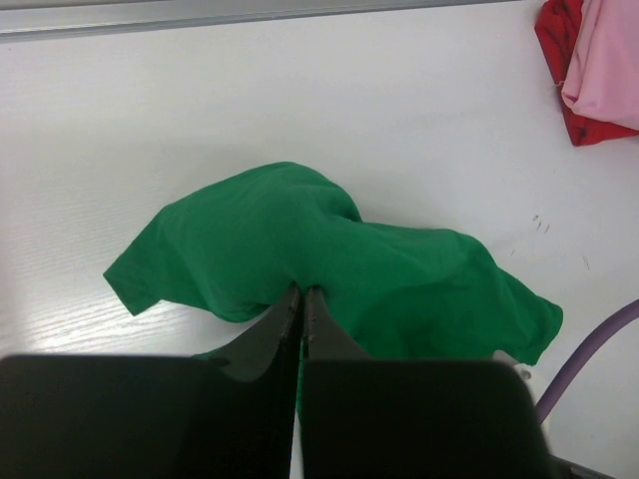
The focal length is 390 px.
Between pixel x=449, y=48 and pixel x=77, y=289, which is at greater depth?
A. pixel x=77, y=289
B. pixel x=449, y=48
B.
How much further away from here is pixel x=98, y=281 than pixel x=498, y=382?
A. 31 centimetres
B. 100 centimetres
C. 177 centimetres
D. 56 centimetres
A.
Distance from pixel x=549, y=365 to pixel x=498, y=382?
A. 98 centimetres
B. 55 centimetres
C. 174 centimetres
B.
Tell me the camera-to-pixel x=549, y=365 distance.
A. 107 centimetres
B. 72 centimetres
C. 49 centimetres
C.
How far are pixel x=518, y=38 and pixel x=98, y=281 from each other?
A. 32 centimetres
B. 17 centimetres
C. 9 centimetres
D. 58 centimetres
D.
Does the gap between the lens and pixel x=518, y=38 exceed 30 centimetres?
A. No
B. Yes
B.
